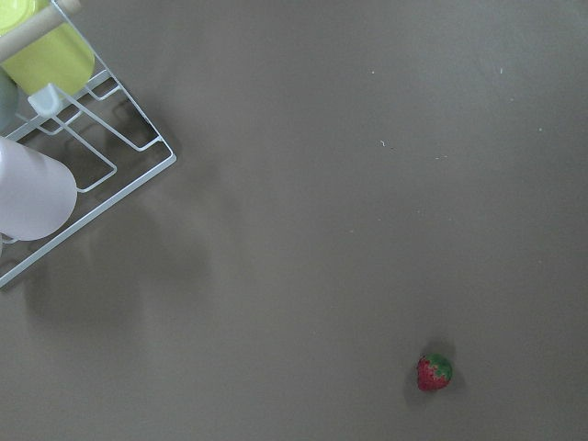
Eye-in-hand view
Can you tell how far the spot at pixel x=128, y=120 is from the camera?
47.2 cm
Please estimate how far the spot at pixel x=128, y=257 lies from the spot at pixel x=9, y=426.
19.1 cm
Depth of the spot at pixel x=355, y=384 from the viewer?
41.1 cm
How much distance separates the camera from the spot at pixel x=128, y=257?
44.0 cm
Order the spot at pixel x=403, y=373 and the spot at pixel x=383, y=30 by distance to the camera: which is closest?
the spot at pixel x=403, y=373
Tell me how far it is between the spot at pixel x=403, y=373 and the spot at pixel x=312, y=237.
16.0 cm
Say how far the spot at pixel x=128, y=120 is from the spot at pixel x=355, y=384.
36.7 cm
